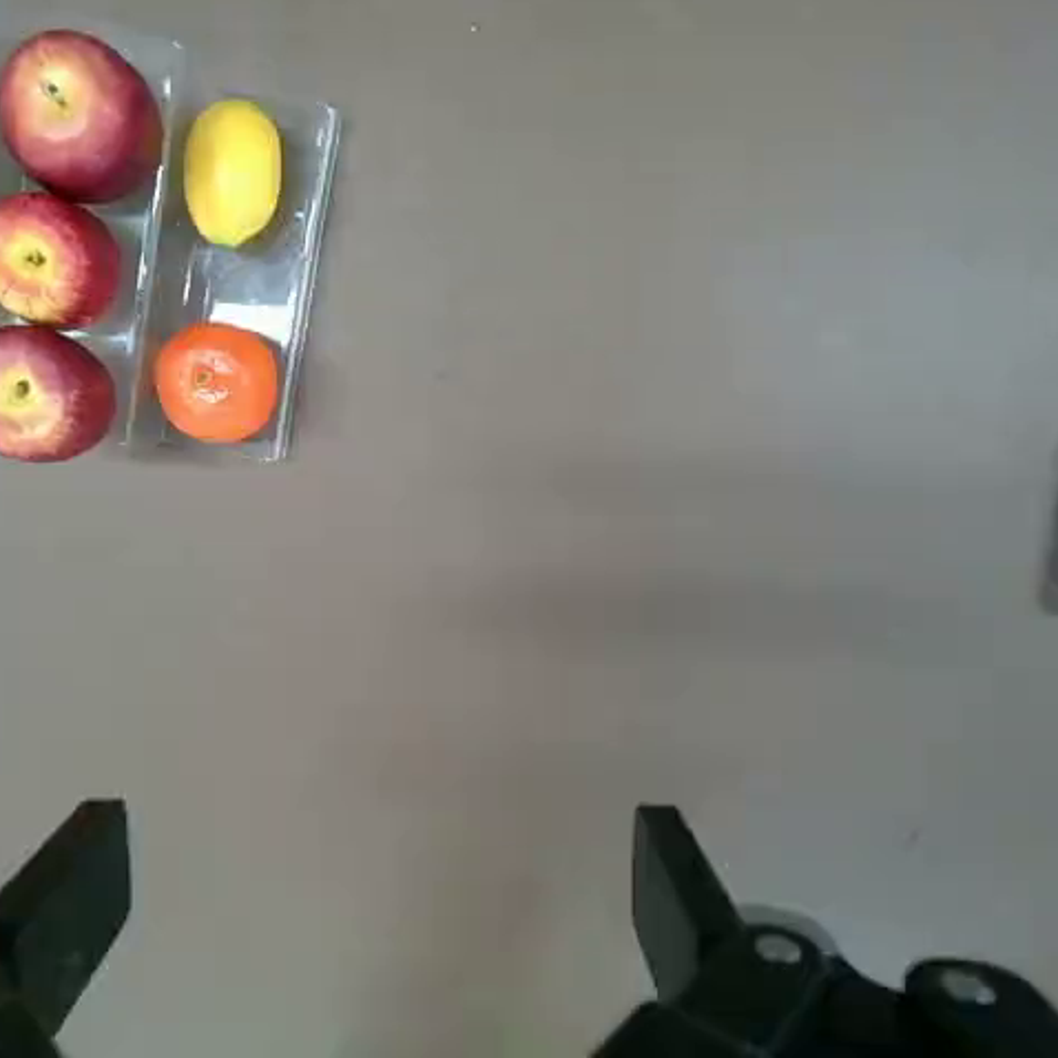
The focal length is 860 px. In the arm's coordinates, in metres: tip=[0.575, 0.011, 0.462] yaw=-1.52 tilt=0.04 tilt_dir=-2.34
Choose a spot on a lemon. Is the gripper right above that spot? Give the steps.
Lemon: pixel (233, 144)
Going straight down, the gripper lands at: (411, 507)
Error right in the image ~ -0.100 m
Error up in the image ~ 0.221 m
Image right, in the arm's axes = (cos(yaw), sin(yaw)) = (cos(-1.52), sin(-1.52)) = (0.051, -0.999)
Image up, in the arm's axes = (-sin(yaw), cos(yaw)) = (0.999, 0.051)
Move = error right * image right + error up * image up = -0.100 * (0.051, -0.999) + 0.221 * (0.999, 0.051) = (0.216, 0.111) m
Goal = tip + move = (0.575, 0.011) + (0.216, 0.111) = (0.791, 0.122) m
Distance to move = sqrt(0.216**2 + 0.111**2) = 0.243 m
Lined up (within 0.02 m)? 0.243 >= 0.02, so no
